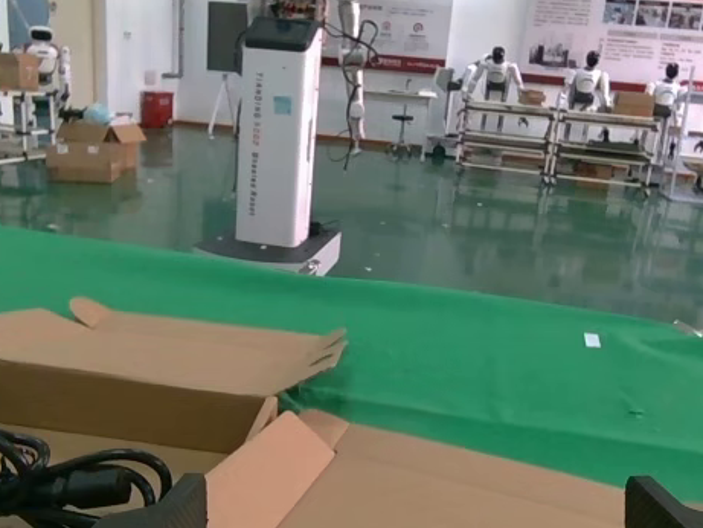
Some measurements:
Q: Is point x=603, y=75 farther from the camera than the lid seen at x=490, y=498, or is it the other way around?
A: point x=603, y=75
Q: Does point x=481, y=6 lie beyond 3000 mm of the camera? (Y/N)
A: Y
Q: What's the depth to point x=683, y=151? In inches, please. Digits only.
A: 214.4
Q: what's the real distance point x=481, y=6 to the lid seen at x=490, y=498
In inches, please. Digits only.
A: 252.6
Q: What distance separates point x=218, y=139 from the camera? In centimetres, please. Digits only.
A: 664.7
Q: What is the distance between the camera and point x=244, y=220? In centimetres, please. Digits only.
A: 264.0
